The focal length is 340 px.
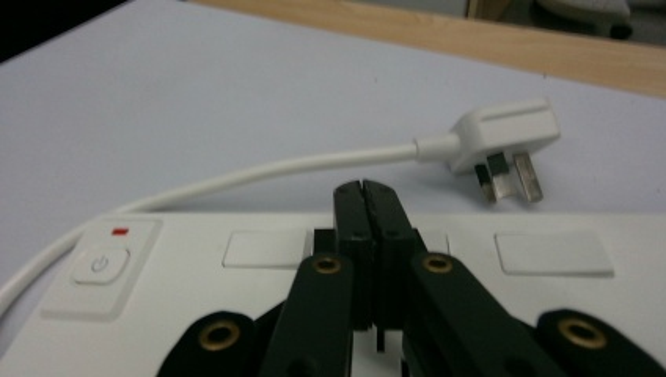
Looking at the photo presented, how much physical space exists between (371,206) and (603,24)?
164.8 centimetres

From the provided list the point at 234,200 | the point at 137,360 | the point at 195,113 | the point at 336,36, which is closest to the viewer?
the point at 137,360

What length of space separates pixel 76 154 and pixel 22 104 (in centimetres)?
9.9

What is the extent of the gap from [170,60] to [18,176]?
0.424 feet

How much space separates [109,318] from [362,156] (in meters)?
0.103

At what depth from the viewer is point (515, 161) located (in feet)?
0.450

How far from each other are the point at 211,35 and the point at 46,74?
138mm

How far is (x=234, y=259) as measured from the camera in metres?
0.112

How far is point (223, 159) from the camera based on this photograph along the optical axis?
18.3 cm

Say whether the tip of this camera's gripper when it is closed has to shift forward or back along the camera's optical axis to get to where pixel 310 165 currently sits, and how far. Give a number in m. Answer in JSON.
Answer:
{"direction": "forward", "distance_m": 0.028}

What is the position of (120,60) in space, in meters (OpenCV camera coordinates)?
(-0.173, -0.106, 0.277)

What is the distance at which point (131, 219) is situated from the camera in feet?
0.424

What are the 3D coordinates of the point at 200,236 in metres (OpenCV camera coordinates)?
(-0.046, 0.017, 0.121)

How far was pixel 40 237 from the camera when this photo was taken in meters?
0.164

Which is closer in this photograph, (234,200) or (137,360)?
(137,360)

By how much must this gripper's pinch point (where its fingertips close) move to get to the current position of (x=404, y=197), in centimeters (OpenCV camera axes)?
(2.3, -0.5, 3.9)

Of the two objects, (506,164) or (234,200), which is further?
(234,200)

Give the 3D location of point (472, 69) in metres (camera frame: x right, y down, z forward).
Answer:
(0.085, -0.073, 0.206)

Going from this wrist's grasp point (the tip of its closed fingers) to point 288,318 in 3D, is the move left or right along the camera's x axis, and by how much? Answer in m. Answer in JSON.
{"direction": "left", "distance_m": 0.016}

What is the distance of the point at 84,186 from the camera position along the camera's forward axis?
0.184m

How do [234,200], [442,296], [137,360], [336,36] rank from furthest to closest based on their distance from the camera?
[336,36] → [234,200] → [137,360] → [442,296]

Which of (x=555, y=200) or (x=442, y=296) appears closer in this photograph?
(x=442, y=296)

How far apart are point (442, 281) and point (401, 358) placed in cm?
2.2

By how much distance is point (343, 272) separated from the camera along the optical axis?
0.229ft

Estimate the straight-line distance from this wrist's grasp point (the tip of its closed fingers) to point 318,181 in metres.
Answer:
0.055

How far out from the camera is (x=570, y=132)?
163 millimetres

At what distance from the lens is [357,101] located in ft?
0.659
